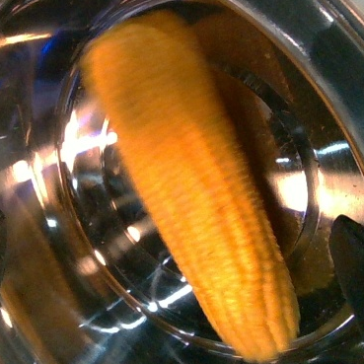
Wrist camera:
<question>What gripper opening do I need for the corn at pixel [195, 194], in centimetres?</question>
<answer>4.5 centimeters</answer>
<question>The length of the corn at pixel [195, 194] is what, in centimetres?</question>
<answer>14.5 centimeters</answer>
